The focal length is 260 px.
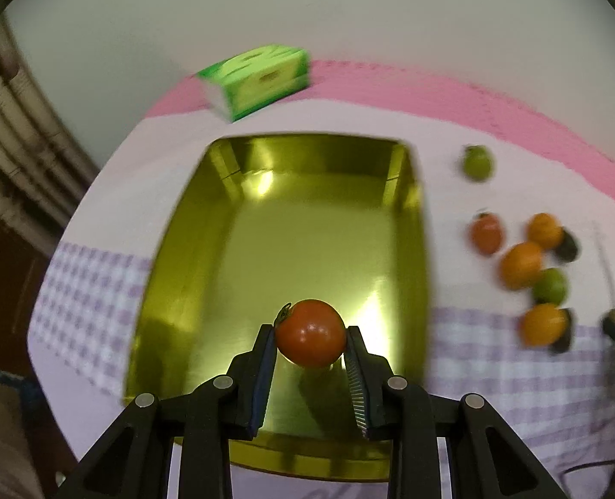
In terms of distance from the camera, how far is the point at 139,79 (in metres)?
0.439

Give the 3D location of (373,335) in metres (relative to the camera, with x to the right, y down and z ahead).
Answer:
(0.045, 0.058, 0.168)

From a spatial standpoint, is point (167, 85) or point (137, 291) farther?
point (167, 85)

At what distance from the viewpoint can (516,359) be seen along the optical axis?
0.143 meters

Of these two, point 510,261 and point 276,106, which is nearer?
point 510,261

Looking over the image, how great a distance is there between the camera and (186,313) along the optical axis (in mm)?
185

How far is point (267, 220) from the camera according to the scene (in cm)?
21.9

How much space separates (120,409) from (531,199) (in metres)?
0.459

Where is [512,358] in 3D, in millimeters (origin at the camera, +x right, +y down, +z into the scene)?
(158, 81, 144)

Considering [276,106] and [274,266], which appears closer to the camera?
[274,266]

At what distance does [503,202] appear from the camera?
21.3cm

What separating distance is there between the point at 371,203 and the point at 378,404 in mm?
177

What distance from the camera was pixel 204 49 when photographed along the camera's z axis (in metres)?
0.377

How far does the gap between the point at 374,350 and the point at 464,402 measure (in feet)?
0.346

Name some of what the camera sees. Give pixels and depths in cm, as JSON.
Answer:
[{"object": "green tissue pack", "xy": [260, 80], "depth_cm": 27.8}, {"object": "empty gold tin", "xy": [204, 247], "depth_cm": 21.0}, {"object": "red tomato", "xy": [310, 332], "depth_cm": 10.8}]

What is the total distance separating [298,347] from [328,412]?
7.5 cm

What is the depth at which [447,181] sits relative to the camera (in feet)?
0.749

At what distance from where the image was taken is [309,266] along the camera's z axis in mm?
196
